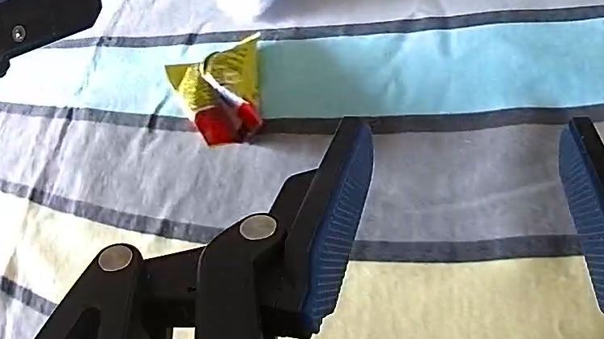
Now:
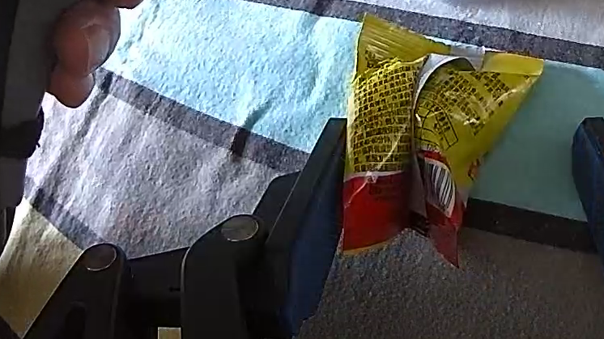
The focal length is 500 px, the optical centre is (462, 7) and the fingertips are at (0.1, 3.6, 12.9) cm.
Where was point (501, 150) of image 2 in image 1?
[266, 88]
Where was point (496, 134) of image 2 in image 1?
[255, 80]
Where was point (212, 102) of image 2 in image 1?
[134, 105]
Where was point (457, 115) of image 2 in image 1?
[227, 76]
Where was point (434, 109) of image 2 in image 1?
[215, 77]
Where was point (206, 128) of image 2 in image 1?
[132, 120]
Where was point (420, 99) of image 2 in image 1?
[206, 73]
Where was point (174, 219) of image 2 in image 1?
[119, 174]
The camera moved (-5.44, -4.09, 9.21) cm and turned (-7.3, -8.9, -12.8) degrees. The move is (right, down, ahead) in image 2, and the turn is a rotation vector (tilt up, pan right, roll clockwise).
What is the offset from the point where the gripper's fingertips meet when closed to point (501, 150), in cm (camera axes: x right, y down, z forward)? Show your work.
Match in image 1: (266, 88)
Lens distortion: noticeable, but triangulation still works here
Corrected for the turn = (266, 88) rotated by (7.3, 8.9, 12.8) degrees = (346, -13)
Parallax in y = -13 - 150 = -163 px
Pixels from centre = -13 - 7 = -20 px
Depth = (focal length * move down - pixels from centre * move ahead) / parallax = (500 * (-4.09) - (-20) * 9.21) / (-163) = (-2045 - (-184.2)) / (-163) = -1860.8 / (-163) = 11.4 cm
Right of the camera = (x - centre x) * depth / focal length = (501 - 462) * 11.4 / 500 = 0.9 cm
Down from the camera = (y - centre y) * depth / focal length = (150 - 7) * 11.4 / 500 = 3.3 cm
Offset = (right, down, depth) - fingertips = (0.9, 3.3, 11.4) - (0.1, 3.6, 12.9) = (0.8, -0.3, -1.5) cm
Between the fingers? yes
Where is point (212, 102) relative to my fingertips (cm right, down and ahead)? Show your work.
Match in image 1: (134, 105)
Lens distortion: noticeable, but triangulation still works here
Corrected for the turn = (134, 105) rotated by (7.3, 8.9, 12.8) degrees = (232, -25)
Parallax in y = -25 - 102 = -127 px
Pixels from centre = -25 - 7 = -32 px
Depth = (focal length * move down - pixels from centre * move ahead) / parallax = (500 * (-4.09) - (-32) * 9.21) / (-127) = (-2045 - (-294.72)) / (-127) = -1750.28 / (-127) = 13.8 cm
Right of the camera ≈ -7.7 cm
Down from the camera ≈ 2.9 cm
Offset = (right, down, depth) - fingertips = (-7.7, 2.9, 13.8) - (0.1, 3.6, 12.9) = (-7.8, -0.7, 0.9) cm
Between the fingers? no
